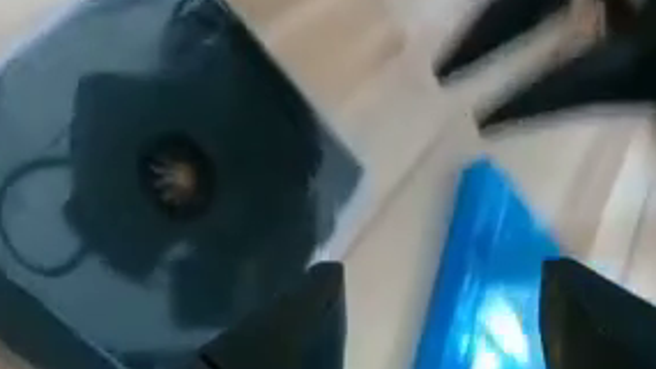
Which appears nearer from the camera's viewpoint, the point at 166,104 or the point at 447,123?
the point at 166,104

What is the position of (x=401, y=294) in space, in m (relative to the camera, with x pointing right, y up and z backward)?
(0.031, -0.046, -0.314)

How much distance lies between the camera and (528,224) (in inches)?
15.33

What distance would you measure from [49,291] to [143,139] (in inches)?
2.27

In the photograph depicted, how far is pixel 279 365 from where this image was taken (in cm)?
7.3

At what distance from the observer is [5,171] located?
0.681 feet

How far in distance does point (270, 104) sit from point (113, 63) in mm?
65

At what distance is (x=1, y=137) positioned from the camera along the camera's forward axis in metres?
0.209

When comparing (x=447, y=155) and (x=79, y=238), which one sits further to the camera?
(x=447, y=155)

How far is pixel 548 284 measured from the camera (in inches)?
3.88

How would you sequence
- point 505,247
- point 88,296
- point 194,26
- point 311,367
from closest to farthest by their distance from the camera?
point 311,367 < point 88,296 < point 194,26 < point 505,247

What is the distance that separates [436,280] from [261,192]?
103 millimetres

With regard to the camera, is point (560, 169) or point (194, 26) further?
point (560, 169)

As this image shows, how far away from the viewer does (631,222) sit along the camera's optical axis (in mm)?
518

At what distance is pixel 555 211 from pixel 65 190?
1.000 feet

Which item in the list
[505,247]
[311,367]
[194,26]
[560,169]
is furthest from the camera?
[560,169]

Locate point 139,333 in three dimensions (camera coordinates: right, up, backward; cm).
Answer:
(-5.5, -4.3, -22.3)

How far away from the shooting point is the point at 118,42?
0.801 ft

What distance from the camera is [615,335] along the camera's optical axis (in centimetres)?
7.8

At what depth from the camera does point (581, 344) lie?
0.086 metres

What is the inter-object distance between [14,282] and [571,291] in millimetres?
158

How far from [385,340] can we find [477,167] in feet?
0.386

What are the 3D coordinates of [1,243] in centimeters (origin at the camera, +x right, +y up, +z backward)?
(-8.5, -1.5, -20.2)
